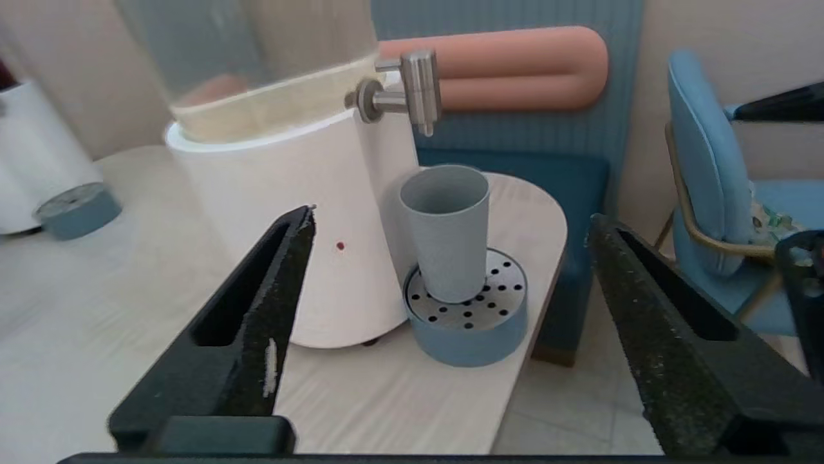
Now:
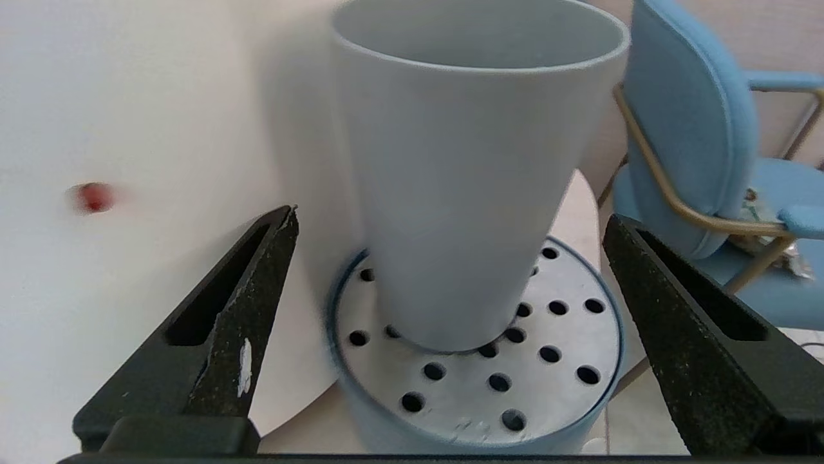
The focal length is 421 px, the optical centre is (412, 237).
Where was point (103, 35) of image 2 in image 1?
[346, 207]
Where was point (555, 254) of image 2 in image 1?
[510, 265]
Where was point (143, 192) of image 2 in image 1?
[349, 243]
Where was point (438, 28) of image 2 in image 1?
[441, 181]
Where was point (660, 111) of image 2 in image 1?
[683, 154]
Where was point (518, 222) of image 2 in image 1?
[461, 252]
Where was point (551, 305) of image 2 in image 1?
[499, 286]
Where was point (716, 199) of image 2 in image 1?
[720, 227]
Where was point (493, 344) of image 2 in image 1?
[470, 300]
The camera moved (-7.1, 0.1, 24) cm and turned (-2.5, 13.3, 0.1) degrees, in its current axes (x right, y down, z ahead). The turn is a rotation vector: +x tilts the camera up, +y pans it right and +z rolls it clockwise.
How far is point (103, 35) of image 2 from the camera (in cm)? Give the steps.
In image 1: (346, 207)
Lens distortion: small
With the camera's turn undone = (346, 207) rotated by (2.5, -13.3, -0.1) degrees = (239, 186)
Parallax in y = 186 − 35 = 151 px
Pixels from centre = 186 − 237 = -51 px
Depth = (focal length × move down − pixels from centre × move ahead) ÷ parallax = (421 × 0.1 − (-51) × 24) ÷ 151 = (42.1 − (-1224)) ÷ 151 = 1266.1 ÷ 151 = 8.4 cm
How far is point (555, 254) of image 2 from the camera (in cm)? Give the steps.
In image 1: (510, 265)
Lens distortion: small
With the camera's turn undone = (510, 265) rotated by (2.5, -13.3, -0.1) degrees = (410, 246)
Parallax in x = 410 − 555 = -145 px
Pixels from centre = 410 − 412 = -2 px
Depth = (focal length × move right − pixels from centre × move ahead) ÷ parallax = (421 × (-7.1) − (-2) × 24) ÷ (-145) = (-2989.1 − (-48)) ÷ (-145) = -2941.1 ÷ (-145) = 20.3 cm
